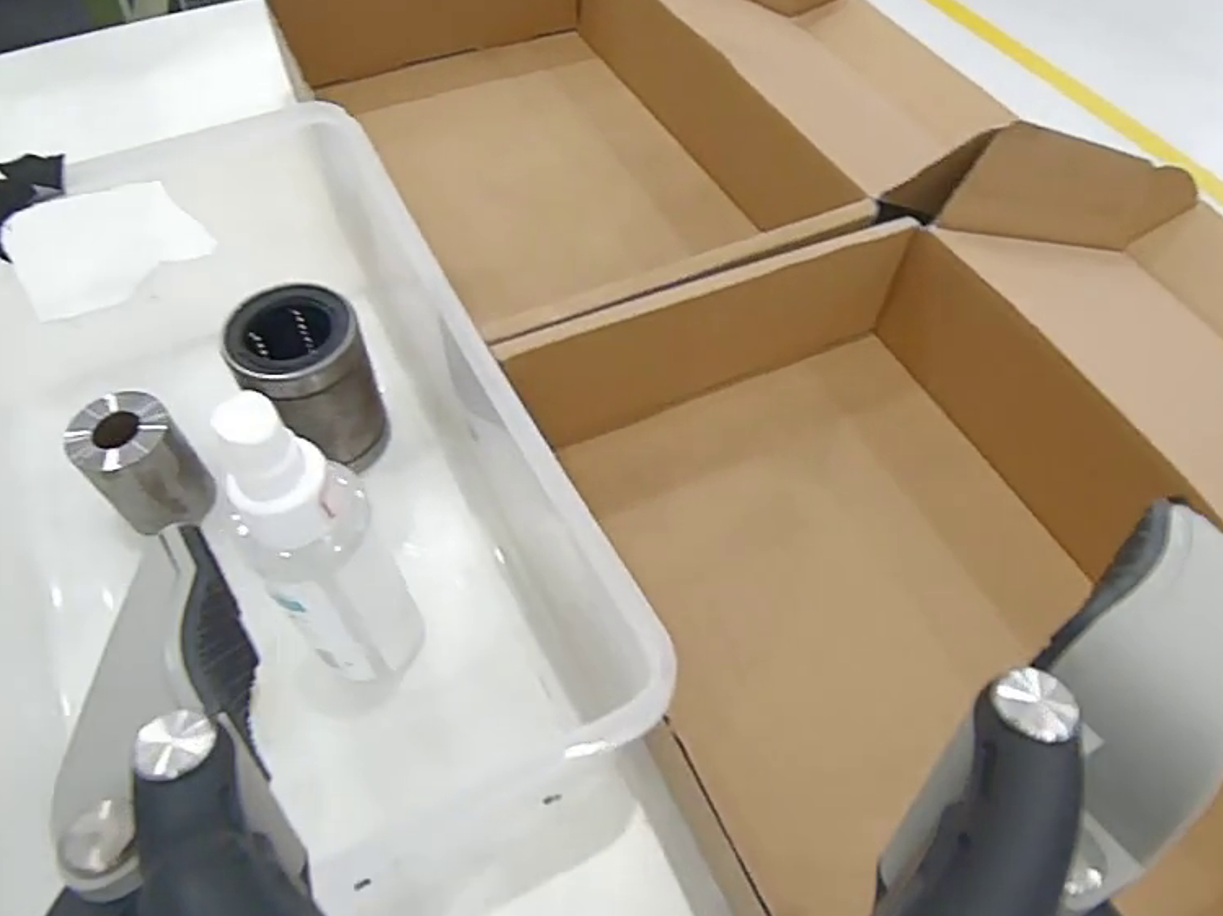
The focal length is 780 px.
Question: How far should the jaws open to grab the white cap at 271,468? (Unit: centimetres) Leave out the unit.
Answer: 2.6

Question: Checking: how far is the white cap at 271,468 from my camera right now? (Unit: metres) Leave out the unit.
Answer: 0.201

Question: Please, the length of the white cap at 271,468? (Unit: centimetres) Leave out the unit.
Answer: 4.3

